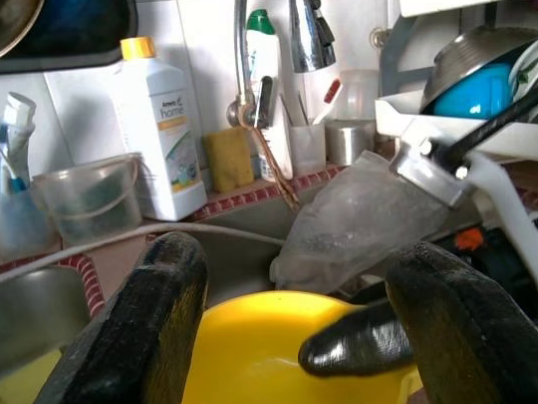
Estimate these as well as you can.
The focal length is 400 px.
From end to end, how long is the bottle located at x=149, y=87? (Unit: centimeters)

Somewhere around 22.3 centimeters.

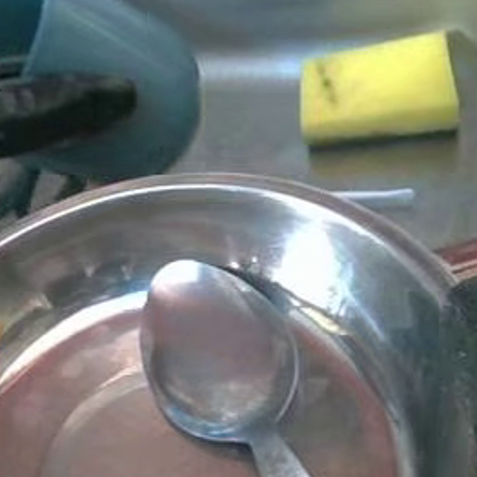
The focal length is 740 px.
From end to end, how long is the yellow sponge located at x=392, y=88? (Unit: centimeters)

Somewhere around 9.0 centimeters.

